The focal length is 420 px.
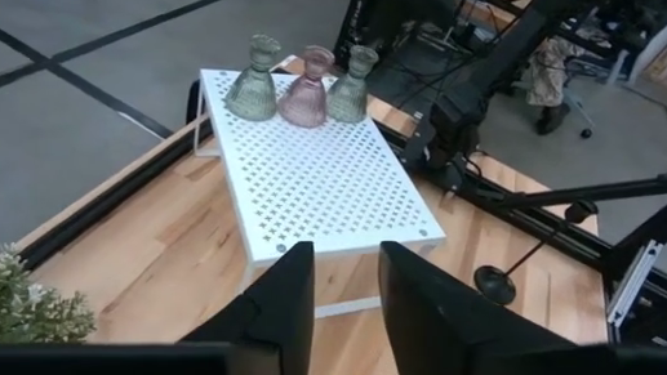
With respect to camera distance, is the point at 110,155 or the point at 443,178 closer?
the point at 443,178

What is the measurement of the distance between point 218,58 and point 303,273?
102.56 inches

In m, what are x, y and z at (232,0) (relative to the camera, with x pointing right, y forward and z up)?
(-0.748, 3.065, 1.386)

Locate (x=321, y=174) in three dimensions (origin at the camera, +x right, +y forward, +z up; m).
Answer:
(-0.015, 0.532, 0.016)

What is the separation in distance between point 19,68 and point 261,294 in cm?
242.9

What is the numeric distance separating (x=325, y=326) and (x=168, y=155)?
1.203 feet

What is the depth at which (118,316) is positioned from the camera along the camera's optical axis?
0.477 m

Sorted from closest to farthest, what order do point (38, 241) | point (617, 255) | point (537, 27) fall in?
1. point (38, 241)
2. point (537, 27)
3. point (617, 255)

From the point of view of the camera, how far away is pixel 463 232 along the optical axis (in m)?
0.793

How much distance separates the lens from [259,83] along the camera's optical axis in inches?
21.12

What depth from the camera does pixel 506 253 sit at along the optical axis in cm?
78.8

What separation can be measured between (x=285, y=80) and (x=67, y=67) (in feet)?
6.305

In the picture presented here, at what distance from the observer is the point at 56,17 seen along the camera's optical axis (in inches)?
89.16

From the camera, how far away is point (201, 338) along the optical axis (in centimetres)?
5.9

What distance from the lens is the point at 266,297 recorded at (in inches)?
2.87

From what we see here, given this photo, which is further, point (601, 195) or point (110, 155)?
point (110, 155)

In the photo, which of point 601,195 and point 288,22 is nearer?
point 601,195

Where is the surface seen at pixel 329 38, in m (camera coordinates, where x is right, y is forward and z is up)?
(-0.032, 3.106, 1.106)

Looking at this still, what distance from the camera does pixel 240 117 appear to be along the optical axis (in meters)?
0.547

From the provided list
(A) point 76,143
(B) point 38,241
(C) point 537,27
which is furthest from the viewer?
(A) point 76,143

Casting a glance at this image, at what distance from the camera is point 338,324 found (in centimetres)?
57.2

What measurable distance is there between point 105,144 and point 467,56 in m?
2.467

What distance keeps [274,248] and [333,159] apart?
0.576 ft
